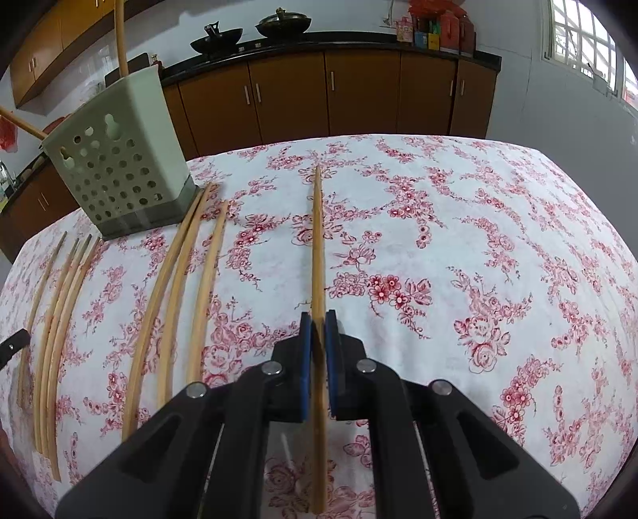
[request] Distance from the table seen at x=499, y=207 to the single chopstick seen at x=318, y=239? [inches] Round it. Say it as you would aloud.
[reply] Seven inches.
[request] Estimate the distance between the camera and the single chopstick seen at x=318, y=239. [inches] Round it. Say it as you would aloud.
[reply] Seven inches.
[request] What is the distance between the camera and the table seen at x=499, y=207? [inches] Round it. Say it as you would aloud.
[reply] Seven inches.
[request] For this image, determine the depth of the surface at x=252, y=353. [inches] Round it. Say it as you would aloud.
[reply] Five inches.
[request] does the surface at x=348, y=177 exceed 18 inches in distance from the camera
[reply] No.
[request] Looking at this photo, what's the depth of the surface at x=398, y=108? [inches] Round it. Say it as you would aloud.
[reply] Forty-five inches.
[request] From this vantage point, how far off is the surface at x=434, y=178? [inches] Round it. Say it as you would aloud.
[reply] Nine inches.
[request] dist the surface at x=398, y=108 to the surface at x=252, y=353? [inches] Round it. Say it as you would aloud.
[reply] Fifty-eight inches.
